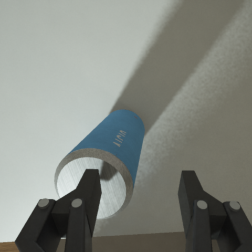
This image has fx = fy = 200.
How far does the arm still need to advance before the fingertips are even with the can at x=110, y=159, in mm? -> Around 12 mm
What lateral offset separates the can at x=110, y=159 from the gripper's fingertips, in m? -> 0.018 m to the left
